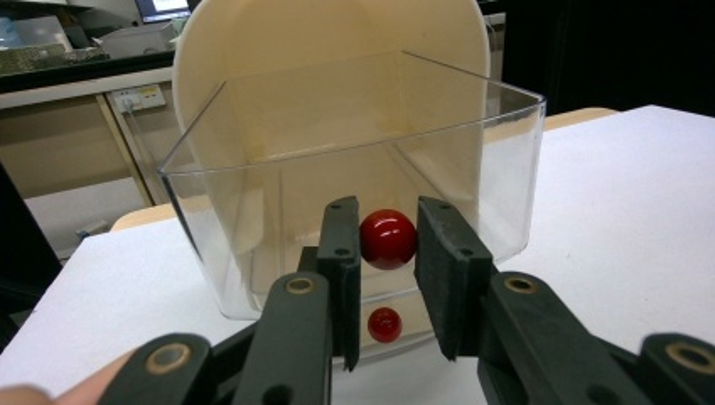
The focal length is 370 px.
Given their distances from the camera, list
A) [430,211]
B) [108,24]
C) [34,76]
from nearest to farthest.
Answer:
1. [430,211]
2. [34,76]
3. [108,24]

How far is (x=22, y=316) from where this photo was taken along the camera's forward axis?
112.7 centimetres

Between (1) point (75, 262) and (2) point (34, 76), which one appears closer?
(1) point (75, 262)

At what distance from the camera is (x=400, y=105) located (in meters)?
0.28

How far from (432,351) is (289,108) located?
20.3 cm

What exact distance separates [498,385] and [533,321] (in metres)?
0.02

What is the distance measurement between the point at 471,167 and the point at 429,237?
2.5cm

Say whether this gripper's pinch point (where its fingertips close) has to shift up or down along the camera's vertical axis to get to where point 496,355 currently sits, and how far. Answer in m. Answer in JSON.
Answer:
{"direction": "down", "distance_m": 0.022}

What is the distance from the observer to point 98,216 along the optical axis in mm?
1674

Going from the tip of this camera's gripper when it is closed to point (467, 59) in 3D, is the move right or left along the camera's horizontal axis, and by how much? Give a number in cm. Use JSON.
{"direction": "right", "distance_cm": 4.1}

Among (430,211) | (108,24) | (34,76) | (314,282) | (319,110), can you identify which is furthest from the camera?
(108,24)

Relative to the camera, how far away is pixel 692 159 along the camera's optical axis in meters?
0.39

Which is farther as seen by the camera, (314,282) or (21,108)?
(21,108)

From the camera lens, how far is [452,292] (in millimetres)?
76

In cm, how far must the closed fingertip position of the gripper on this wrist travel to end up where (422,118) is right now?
14.7

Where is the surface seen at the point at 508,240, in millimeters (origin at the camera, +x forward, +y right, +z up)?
(127, 52, -13)

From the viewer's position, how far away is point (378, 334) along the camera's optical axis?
17.9 cm

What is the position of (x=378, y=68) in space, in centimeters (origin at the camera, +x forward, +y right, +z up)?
(27.8, 1.6, 10.2)

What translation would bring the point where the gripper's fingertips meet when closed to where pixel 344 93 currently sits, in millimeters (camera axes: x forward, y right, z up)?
(173, -20, 93)

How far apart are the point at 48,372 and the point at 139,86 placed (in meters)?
1.31

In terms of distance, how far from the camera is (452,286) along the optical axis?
0.248ft

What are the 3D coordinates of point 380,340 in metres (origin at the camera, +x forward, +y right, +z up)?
(0.180, 0.011, -0.067)

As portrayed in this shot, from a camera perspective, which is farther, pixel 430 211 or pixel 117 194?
pixel 117 194

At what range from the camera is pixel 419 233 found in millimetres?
98

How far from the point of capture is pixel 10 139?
4.383 ft

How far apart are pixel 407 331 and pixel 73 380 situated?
22.6 cm

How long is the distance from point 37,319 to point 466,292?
375 mm
